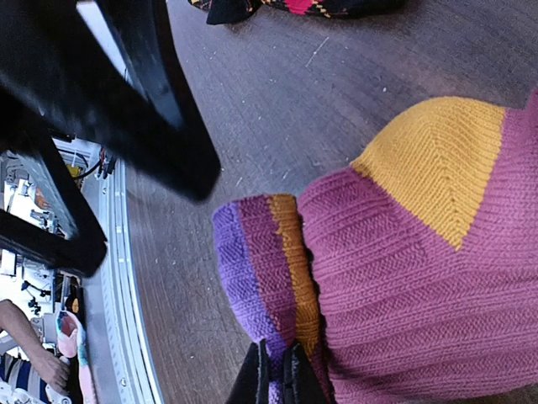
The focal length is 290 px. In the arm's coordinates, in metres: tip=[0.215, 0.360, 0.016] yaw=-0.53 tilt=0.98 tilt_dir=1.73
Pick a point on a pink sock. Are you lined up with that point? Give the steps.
Pink sock: pixel (420, 279)
Going straight down, the gripper lands at: (299, 347)
Error right in the image: about 0.051 m
Error up in the image: about 0.024 m
Image right, in the arm's axes = (cos(yaw), sin(yaw)) = (cos(-0.53), sin(-0.53)) = (0.863, -0.506)
Image up, in the arm's axes = (-sin(yaw), cos(yaw)) = (0.506, 0.863)
Move = error right * image right + error up * image up = 0.051 * (0.863, -0.506) + 0.024 * (0.506, 0.863) = (0.056, -0.005) m
New position = tip + move = (0.215, 0.360) + (0.056, -0.005) = (0.271, 0.355) m
Distance to move = sqrt(0.056^2 + (-0.005)^2) = 0.056 m
Lined up (within 0.02 m)? 0.056 >= 0.02, so no
